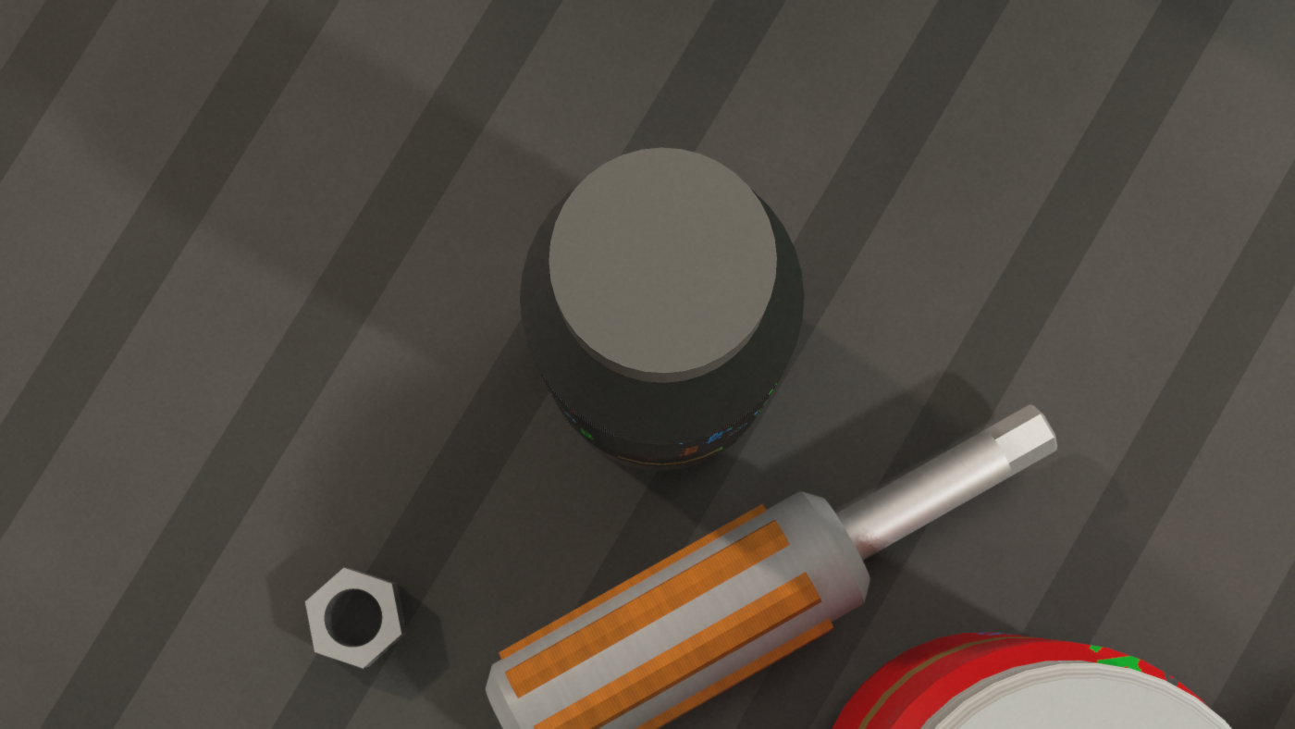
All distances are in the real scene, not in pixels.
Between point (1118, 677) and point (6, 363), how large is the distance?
0.710 ft

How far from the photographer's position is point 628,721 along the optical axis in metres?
0.36

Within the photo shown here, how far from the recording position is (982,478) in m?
0.37

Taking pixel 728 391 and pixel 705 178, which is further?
pixel 728 391

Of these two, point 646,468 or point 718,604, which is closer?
point 718,604

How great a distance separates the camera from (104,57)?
1.301ft

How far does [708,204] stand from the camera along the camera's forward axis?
274 millimetres

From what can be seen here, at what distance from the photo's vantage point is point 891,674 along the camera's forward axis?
35.6 cm

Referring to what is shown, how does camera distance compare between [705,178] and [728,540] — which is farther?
[728,540]

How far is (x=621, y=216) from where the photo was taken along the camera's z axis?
27.4 centimetres

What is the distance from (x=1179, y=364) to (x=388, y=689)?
0.16m

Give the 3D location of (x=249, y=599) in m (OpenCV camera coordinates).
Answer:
(-0.074, 0.044, 0.385)

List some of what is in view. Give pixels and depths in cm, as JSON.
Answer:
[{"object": "screwdriver", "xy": [737, 597], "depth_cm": 36.1}, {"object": "nut", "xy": [326, 632], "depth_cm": 37.6}]

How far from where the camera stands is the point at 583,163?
39.4cm

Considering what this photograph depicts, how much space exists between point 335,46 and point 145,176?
4.4 cm

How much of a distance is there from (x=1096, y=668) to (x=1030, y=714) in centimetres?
1.1

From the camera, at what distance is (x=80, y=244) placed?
0.39 meters

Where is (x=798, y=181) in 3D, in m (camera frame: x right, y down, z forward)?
(0.029, -0.035, 0.393)
